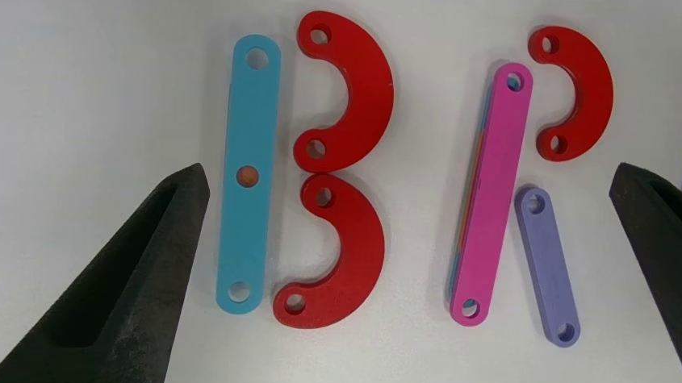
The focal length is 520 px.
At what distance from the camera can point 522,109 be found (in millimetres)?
251

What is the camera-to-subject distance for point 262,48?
0.225 m

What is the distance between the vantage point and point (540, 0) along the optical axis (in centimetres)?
26.2

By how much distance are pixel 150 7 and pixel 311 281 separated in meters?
0.139

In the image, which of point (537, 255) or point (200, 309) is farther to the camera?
point (537, 255)

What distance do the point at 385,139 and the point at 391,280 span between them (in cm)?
6.8

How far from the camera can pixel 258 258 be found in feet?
0.752

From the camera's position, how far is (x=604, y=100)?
0.858ft

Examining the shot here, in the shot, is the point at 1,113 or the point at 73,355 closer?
the point at 73,355

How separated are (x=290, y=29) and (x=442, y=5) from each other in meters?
0.076

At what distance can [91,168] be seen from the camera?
0.226m

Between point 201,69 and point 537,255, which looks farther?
point 537,255

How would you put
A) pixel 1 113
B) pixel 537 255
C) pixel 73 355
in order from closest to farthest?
pixel 73 355 → pixel 1 113 → pixel 537 255

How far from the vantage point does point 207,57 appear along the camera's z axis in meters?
0.233

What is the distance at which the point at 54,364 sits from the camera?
73 millimetres

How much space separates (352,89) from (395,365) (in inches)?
5.36

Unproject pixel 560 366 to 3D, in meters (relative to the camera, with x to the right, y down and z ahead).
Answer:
(0.120, 0.095, 0.274)

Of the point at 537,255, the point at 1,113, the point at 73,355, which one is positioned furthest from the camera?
the point at 537,255

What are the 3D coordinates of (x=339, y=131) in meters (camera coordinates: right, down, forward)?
(0.000, -0.027, 0.238)

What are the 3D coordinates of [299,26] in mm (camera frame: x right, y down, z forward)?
(-18, -73, 232)

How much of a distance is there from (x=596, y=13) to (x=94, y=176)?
0.260 metres

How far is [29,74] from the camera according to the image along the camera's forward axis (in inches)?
8.70

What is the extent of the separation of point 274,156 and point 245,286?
6.0 cm
